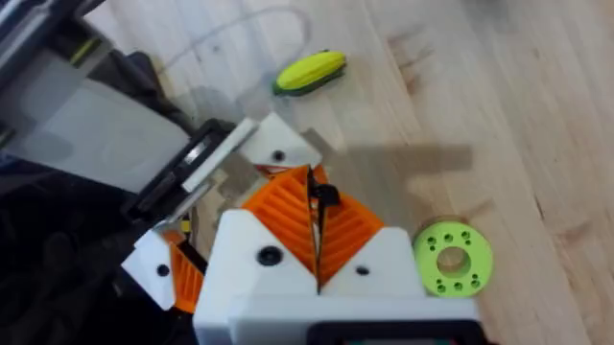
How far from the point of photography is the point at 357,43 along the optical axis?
0.421 metres

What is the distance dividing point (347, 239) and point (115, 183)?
173mm

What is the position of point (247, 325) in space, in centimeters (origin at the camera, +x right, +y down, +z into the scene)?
(-2.0, 5.0, 11.1)

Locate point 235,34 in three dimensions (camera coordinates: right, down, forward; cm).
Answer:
(-9.5, -16.7, 44.0)

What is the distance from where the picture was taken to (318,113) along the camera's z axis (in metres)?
0.432

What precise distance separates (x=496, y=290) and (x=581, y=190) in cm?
15.0

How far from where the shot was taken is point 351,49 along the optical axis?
16.63 inches

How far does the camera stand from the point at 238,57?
44.1 cm

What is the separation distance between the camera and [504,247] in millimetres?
413

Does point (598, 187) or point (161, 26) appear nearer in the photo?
point (598, 187)

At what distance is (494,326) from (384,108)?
0.292 metres

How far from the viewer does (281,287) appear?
12.3cm

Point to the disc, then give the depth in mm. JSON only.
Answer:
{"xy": [452, 259], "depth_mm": 419}

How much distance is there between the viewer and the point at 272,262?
136mm

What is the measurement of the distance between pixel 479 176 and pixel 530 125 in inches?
3.18

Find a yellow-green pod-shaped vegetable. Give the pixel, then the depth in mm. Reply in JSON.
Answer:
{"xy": [309, 71], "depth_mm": 401}

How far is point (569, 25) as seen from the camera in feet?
1.280

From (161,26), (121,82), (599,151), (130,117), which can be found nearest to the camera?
(130,117)

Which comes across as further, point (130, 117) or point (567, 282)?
point (567, 282)
